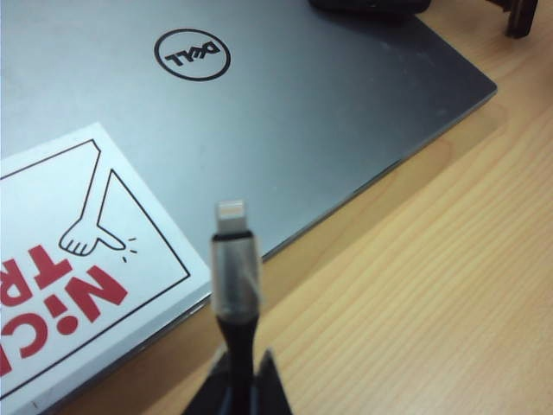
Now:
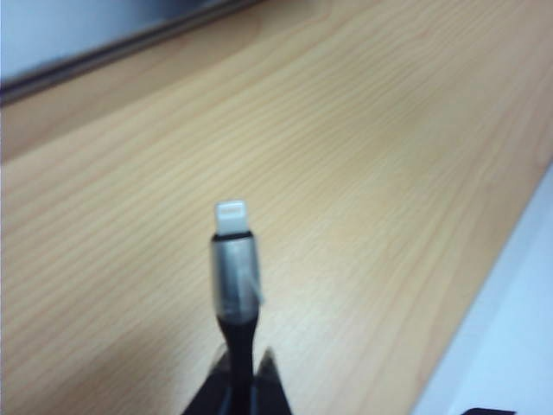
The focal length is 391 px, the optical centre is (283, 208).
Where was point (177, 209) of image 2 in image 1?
[417, 323]
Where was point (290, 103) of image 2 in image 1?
[490, 216]
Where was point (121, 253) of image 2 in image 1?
[383, 364]
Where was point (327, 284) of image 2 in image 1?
out of view
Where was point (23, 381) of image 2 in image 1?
out of view
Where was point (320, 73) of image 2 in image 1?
[510, 184]
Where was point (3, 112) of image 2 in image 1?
[288, 248]
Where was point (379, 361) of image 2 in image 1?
out of view
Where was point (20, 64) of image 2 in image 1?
[309, 216]
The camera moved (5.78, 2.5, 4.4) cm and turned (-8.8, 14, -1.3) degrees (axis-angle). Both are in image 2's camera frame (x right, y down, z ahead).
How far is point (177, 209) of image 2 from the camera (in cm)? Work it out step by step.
Match in image 1: (417, 323)
Lens distortion: small
Without the rotation = (417, 323) rotated by (8.8, -14, 1.3) degrees = (312, 258)
Parallax in x = 312 - 177 = 135 px
Pixels from centre = 312 - 283 = 29 px
Depth = (focal length · move right - pixels from centre · move ahead) / parallax = (391 · 5.78 - 29 · 4.4) / 135 = (2259.98 - 127.6) / 135 = 2132.38 / 135 = 15.8 cm
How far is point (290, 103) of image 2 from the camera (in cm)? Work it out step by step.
Match in image 1: (490, 216)
Lens distortion: small
Without the rotation = (490, 216) rotated by (8.8, -14, 1.3) degrees = (381, 161)
Parallax in x = 381 - 290 = 91 px
Pixels from centre = 381 - 283 = 98 px
Depth = (focal length · move right - pixels from centre · move ahead) / parallax = (391 · 5.78 - 98 · 4.4) / 91 = (2259.98 - 431.2) / 91 = 1828.78 / 91 = 20.1 cm
